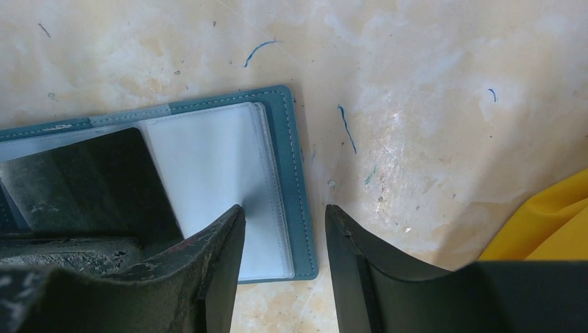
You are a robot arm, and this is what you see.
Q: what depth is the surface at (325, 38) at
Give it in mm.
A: 133 mm
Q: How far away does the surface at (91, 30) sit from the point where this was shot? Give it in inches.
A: 6 in
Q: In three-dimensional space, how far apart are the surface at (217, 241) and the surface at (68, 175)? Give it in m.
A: 0.11 m
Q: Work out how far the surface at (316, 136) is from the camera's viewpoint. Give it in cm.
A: 15 cm
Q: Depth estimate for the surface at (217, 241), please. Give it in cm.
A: 10 cm
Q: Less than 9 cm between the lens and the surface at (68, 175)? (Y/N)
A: N
